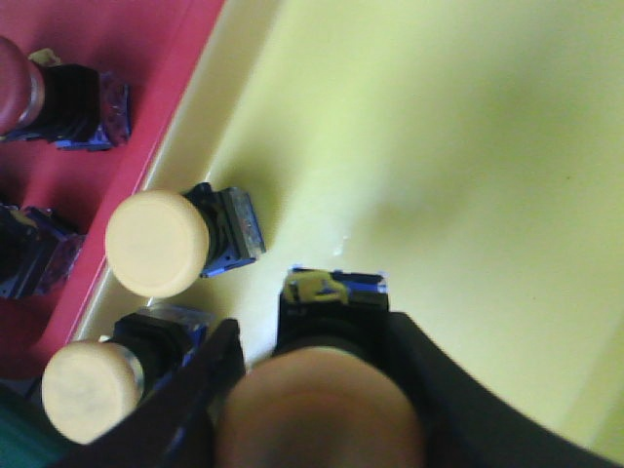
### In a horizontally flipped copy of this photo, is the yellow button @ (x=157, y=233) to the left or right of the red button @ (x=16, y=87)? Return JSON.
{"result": "left"}

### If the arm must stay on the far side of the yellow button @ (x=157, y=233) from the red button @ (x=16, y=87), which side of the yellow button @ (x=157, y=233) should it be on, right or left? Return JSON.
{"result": "right"}

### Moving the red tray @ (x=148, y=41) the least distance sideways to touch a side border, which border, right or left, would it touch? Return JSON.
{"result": "left"}

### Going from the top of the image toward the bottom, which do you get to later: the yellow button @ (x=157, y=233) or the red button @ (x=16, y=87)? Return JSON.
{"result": "the yellow button"}

